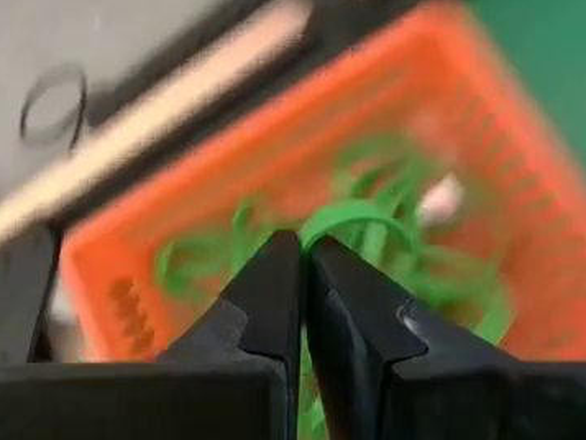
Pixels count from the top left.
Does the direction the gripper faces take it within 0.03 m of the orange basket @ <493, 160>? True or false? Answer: false
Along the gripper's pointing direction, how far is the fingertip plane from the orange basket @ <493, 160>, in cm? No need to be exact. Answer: 7 cm
